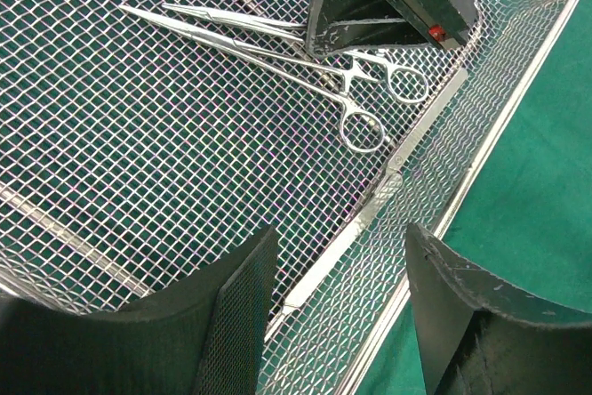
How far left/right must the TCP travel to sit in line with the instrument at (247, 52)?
My estimate is 5.5 centimetres to the left.
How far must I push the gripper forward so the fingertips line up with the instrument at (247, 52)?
About 12.0 centimetres.
